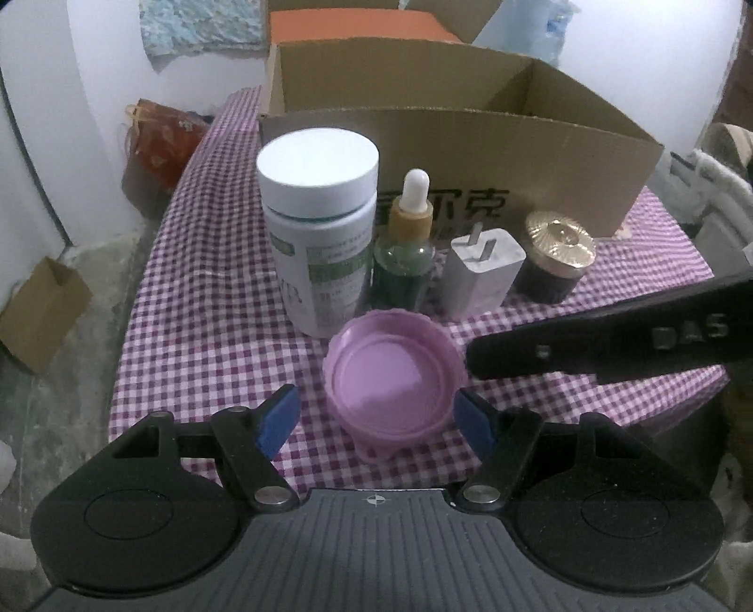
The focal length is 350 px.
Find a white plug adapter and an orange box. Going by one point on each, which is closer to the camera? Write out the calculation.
White plug adapter: pixel (479, 273), depth ≈ 17.9 cm
Orange box: pixel (353, 23), depth ≈ 55.3 cm
Depths: 17.9 < 55.3
Answer: white plug adapter
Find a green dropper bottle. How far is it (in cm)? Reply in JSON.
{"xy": [404, 254], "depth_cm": 16.6}
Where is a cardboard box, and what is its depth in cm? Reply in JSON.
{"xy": [470, 140], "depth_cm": 17.6}
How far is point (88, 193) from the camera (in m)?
0.72
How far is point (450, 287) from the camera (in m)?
0.20
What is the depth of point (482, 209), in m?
0.22
